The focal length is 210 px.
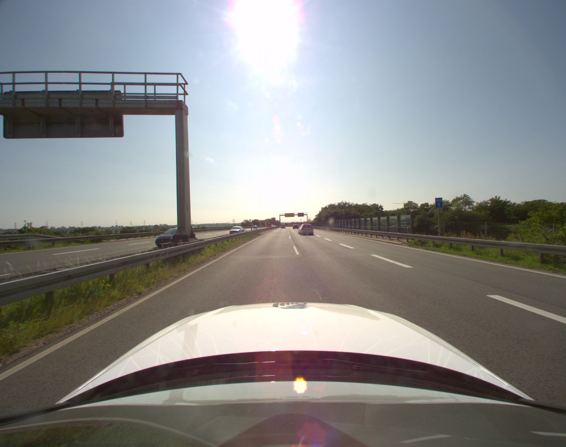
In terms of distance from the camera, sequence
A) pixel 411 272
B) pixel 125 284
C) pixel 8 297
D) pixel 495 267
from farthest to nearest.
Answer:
pixel 495 267 > pixel 411 272 > pixel 125 284 > pixel 8 297

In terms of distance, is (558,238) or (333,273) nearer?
(333,273)

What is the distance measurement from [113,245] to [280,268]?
62.3ft

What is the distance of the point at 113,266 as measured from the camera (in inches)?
187

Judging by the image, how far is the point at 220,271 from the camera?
22.8ft

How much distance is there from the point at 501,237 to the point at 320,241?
11.0 meters

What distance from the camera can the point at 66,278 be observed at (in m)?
3.73

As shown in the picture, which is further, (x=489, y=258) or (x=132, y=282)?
(x=489, y=258)

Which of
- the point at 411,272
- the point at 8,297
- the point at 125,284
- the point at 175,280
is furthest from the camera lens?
the point at 411,272

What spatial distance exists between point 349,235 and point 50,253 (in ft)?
85.2

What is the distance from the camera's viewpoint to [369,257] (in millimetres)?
9465

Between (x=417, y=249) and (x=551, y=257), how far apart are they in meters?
5.19

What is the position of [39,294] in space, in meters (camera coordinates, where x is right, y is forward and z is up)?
(-3.80, 3.25, -1.10)

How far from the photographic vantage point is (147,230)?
3026 centimetres

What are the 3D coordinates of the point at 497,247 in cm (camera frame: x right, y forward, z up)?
(873, 880, -104)

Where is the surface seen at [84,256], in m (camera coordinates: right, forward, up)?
(-11.84, 12.39, -1.98)

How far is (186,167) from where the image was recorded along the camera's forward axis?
9311 mm

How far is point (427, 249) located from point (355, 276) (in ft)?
29.0

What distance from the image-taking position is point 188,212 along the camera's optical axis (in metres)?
9.40

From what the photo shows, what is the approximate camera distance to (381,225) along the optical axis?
2234 cm

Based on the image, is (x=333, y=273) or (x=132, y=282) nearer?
(x=132, y=282)

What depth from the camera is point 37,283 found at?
126 inches

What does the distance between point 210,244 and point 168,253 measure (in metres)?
3.87
